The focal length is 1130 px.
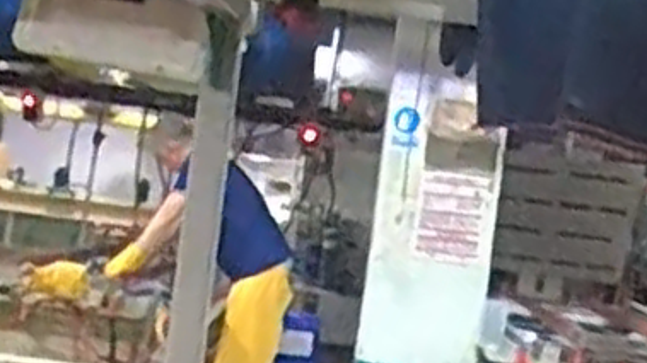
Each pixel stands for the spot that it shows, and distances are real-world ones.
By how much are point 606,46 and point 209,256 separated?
53.3 cm

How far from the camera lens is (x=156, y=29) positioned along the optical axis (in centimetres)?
147.8

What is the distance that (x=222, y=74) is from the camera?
4.470 feet

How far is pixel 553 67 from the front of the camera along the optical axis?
1.300 metres

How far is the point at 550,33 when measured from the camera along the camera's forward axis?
127.4 cm

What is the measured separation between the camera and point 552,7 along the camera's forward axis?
125.9 cm

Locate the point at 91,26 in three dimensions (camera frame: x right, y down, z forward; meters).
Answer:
(-0.296, -0.198, 1.462)

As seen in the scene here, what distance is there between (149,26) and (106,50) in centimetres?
6.7

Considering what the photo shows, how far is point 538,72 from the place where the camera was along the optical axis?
1303 mm

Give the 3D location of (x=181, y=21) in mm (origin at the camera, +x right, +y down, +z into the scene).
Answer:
(-184, -209, 1488)

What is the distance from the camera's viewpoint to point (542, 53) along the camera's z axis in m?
1.290

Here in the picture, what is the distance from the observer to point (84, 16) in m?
1.449

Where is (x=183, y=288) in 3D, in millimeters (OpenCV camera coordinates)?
(-169, 130, 1376)

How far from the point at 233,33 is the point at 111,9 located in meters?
0.206

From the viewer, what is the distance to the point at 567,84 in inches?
51.54
